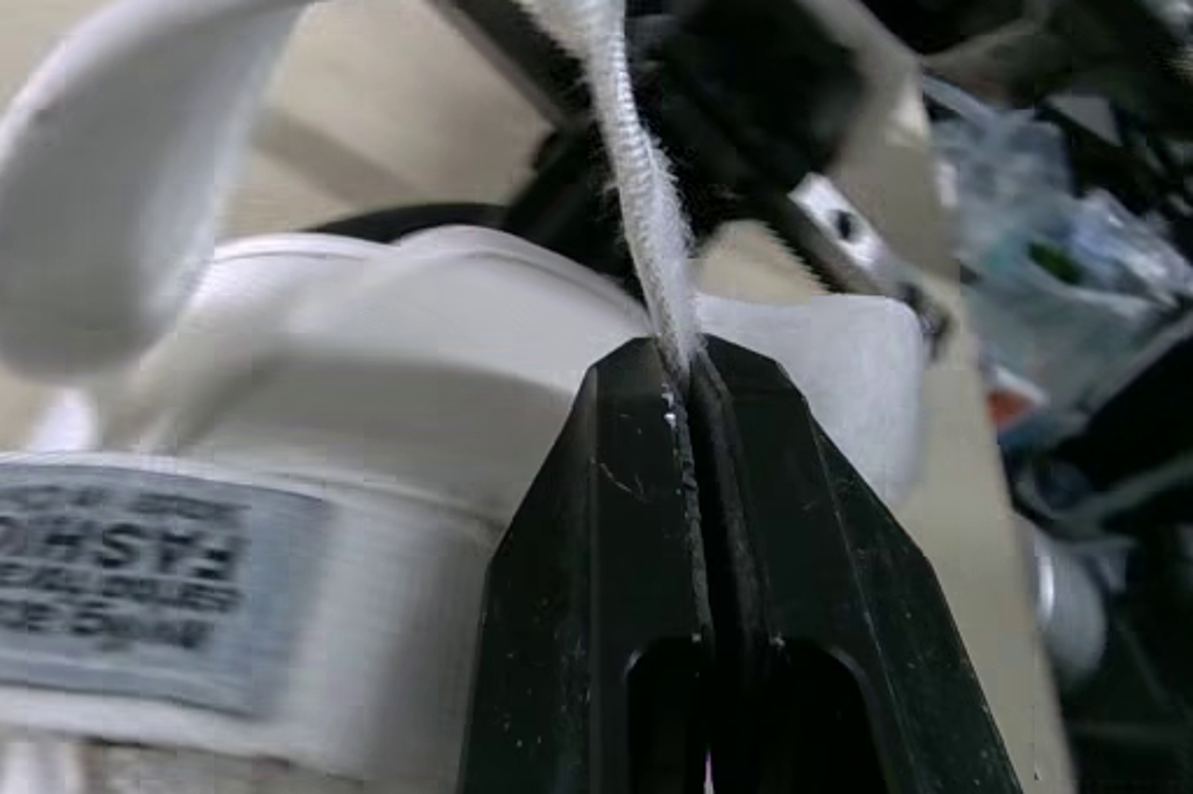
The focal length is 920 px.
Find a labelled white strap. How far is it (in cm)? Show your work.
Location: (133, 599)
Opposite edges: (140, 744), (173, 462)
Span in the image = sqrt((173 - 140)**2 + (744 - 462)**2) = 284 px
True span ~ 2.2 cm
Depth = focal length * true span / span in the image = 920 * 2.2 / 284 = 7.1 cm
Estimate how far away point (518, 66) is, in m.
0.175
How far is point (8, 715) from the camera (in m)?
0.067
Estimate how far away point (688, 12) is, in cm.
15.4
